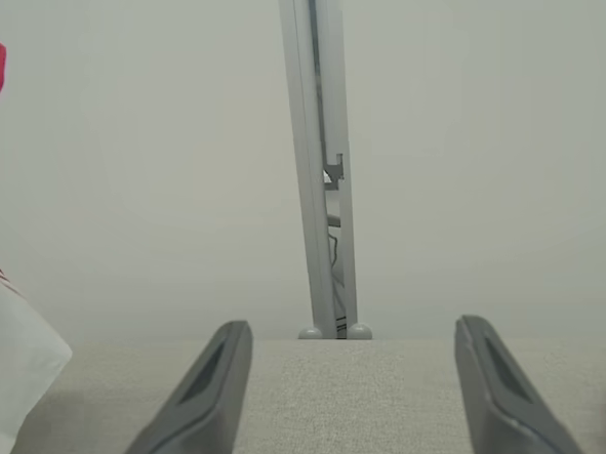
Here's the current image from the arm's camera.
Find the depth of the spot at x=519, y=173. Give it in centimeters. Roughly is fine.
66 cm

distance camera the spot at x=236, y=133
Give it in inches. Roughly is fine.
28 in

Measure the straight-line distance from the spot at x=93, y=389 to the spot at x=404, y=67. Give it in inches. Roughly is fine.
20 in

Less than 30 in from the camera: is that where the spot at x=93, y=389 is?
Yes

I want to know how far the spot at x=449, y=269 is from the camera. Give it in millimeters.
711 mm

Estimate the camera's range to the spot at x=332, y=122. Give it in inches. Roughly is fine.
27 in

